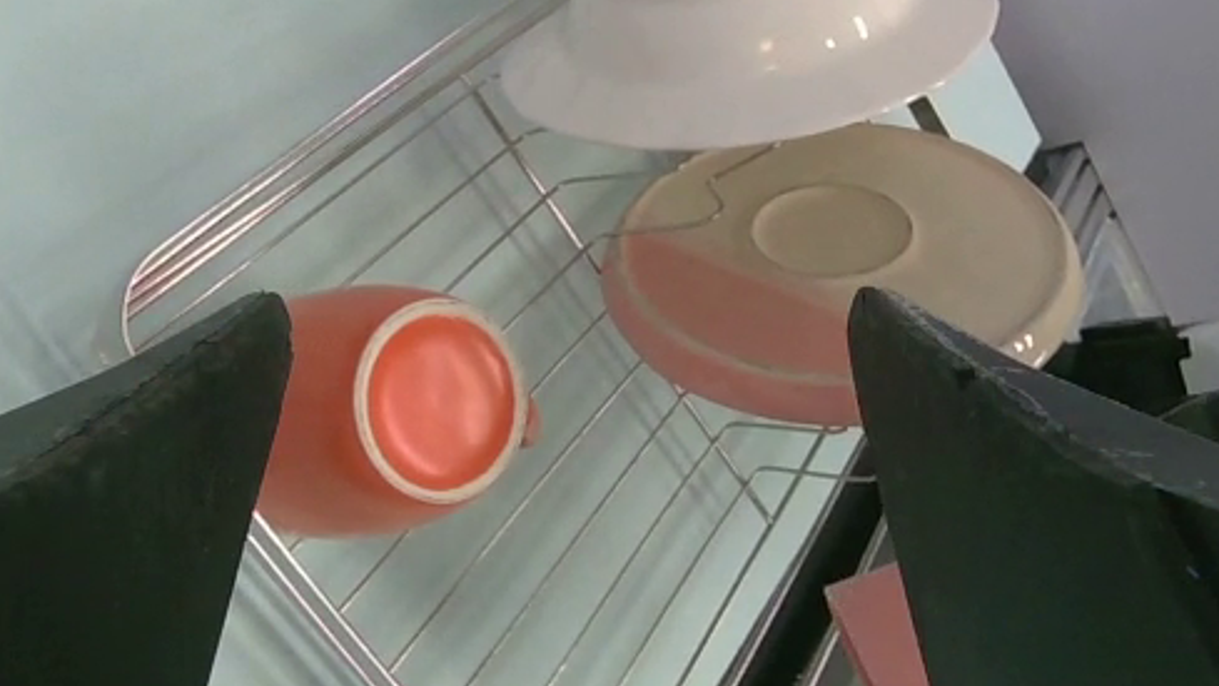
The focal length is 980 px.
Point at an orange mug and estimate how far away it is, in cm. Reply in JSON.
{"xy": [410, 407], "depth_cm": 27.1}
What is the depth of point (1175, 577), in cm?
6.8
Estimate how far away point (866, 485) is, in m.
0.60
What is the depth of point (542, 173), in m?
0.49
